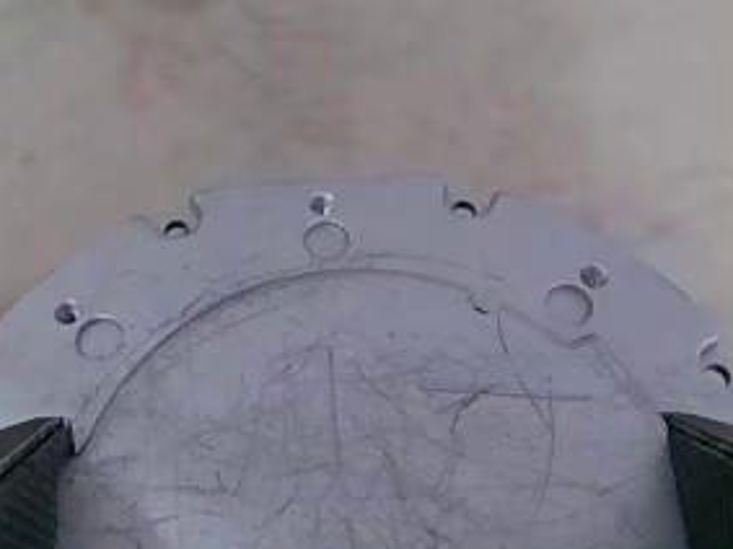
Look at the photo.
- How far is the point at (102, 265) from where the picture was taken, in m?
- About 0.112m
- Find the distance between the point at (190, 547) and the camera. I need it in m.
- About 0.095m
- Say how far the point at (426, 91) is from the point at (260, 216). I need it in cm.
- About 7.5cm
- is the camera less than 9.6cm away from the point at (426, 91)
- No
